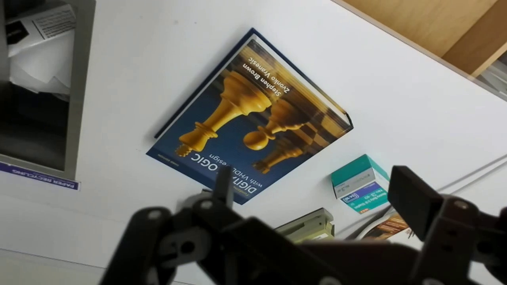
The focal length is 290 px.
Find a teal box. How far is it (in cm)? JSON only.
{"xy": [359, 179], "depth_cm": 47.1}
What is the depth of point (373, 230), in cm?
62.0
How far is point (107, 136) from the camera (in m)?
0.470
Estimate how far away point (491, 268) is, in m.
0.115
